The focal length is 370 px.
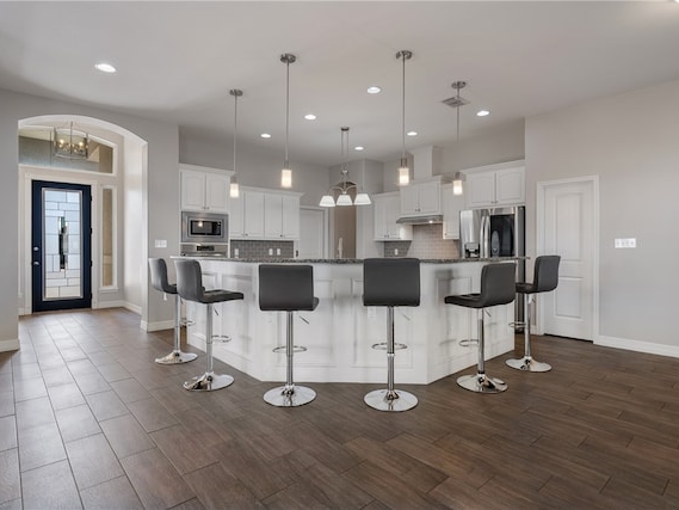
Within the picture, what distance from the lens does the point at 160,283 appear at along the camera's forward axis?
13.2 ft

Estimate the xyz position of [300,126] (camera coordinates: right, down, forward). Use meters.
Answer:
(-0.59, -1.94, 5.63)

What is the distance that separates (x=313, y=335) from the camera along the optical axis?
3.35 m

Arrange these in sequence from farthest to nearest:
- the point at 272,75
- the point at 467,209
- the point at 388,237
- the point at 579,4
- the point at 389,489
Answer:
the point at 388,237, the point at 467,209, the point at 272,75, the point at 579,4, the point at 389,489

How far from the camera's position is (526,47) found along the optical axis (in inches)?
131

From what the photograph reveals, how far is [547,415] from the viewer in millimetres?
2630

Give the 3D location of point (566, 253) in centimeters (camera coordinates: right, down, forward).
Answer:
(303, -2, 490)

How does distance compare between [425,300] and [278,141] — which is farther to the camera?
[278,141]

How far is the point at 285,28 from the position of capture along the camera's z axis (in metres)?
3.10

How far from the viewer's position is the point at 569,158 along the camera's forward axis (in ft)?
15.7

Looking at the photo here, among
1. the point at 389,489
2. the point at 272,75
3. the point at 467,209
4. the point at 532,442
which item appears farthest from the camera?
the point at 467,209

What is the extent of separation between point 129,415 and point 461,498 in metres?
2.26

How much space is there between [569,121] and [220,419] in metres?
5.24

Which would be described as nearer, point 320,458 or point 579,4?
point 320,458

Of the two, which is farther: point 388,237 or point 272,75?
point 388,237

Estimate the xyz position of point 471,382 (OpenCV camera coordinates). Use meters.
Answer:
(1.16, 1.11, 3.23)

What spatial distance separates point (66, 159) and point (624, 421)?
8.99 m

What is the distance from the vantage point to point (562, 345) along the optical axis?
451cm

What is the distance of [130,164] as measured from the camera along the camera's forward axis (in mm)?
7365

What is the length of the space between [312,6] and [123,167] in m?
6.60

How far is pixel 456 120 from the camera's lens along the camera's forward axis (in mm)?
5276

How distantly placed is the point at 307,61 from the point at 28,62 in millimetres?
2743

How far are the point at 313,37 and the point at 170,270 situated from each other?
3.96 meters
